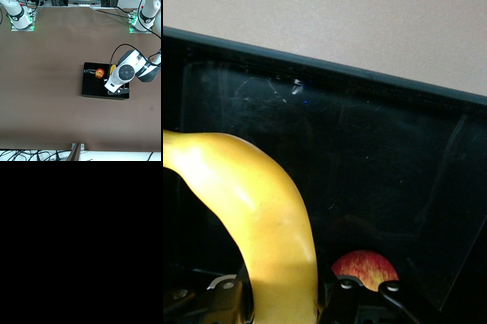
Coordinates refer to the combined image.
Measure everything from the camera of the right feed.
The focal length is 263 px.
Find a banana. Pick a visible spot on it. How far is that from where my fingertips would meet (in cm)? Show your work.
Where the fingertips would meet: pixel (287, 264), depth ≈ 16.4 cm
Banana: pixel (254, 222), depth ≈ 10.9 cm
Ahead = object depth - fingertip depth = 10.9 - 16.4 = -5.5 cm
Right of the fingertips ≈ -1.0 cm
Down from the fingertips ≈ -3.8 cm
Distance = √(ahead² + right² + down²) = √((-5.5)² + (-1.0)² + (-3.8)²) = 6.8 cm
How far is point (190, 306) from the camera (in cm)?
10.9
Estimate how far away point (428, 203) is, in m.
0.253
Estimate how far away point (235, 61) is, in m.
0.198
